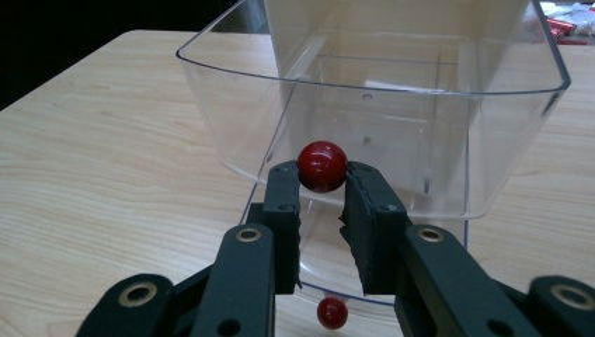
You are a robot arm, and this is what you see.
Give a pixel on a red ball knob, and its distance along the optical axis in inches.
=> (320, 164), 4.0 inches
